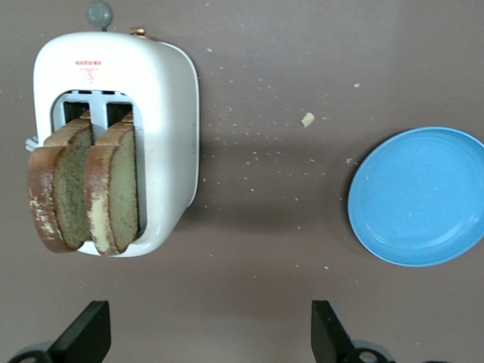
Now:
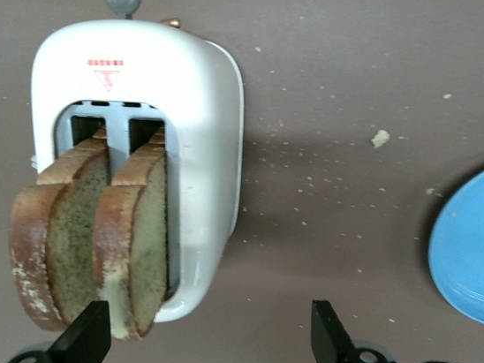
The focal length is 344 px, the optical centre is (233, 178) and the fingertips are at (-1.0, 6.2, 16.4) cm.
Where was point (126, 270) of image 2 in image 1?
[106, 198]
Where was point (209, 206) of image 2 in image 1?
[168, 165]
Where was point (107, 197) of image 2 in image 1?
[92, 151]
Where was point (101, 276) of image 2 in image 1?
[89, 202]
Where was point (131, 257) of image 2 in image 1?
[109, 191]
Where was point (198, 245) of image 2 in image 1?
[160, 195]
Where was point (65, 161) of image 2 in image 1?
[61, 132]
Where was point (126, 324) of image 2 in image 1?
[107, 238]
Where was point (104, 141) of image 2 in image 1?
[88, 120]
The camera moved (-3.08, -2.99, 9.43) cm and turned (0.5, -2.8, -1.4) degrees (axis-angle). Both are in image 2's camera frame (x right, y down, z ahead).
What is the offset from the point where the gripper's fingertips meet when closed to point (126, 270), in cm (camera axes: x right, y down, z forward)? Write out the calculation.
Match in image 1: (106, 198)
Lens distortion: small
Corrected for the turn = (106, 198) rotated by (-0.5, 2.8, 1.4) degrees = (124, 198)
Disparity in y = 198 - 270 = -72 px
Pixels from centre = 198 - 178 = 20 px
Depth = (focal length × move down - pixels from centre × move ahead) / disparity = (344 × (-2.99) - 20 × 9.43) / (-72) = (-1028.56 - 188.6) / (-72) = -1217.16 / (-72) = 16.9 cm
Right of the camera = (x - centre x) × depth / focal length = (126 - 233) × 16.9 / 344 = -5.3 cm
Down from the camera = (y - centre y) × depth / focal length = (270 - 178) × 16.9 / 344 = 4.5 cm
Offset = (right, down, depth) - fingertips = (-5.3, 4.5, 16.9) - (-1.0, 6.2, 16.4) = (-4.3, -1.7, 0.5) cm
Would the fingertips close on that exact spot? maybe
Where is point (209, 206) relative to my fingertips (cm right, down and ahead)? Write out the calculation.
Match in image 1: (168, 165)
Lens distortion: small
Corrected for the turn = (168, 165) rotated by (-0.5, 2.8, 1.4) degrees = (186, 167)
Disparity in y = 167 - 206 = -39 px
Pixels from centre = 167 - 178 = -11 px
Depth = (focal length × move down - pixels from centre × move ahead) / disparity = (344 × (-2.99) - (-11) × 9.43) / (-39) = (-1028.56 - (-103.73)) / (-39) = -924.83 / (-39) = 23.7 cm
Right of the camera = (x - centre x) × depth / focal length = (209 - 233) × 23.7 / 344 = -1.7 cm
Down from the camera = (y - centre y) × depth / focal length = (206 - 178) × 23.7 / 344 = 1.9 cm
Offset = (right, down, depth) - fingertips = (-1.7, 1.9, 23.7) - (-1.0, 6.2, 16.4) = (-0.7, -4.3, 7.3) cm
Would the fingertips close on that exact spot? no
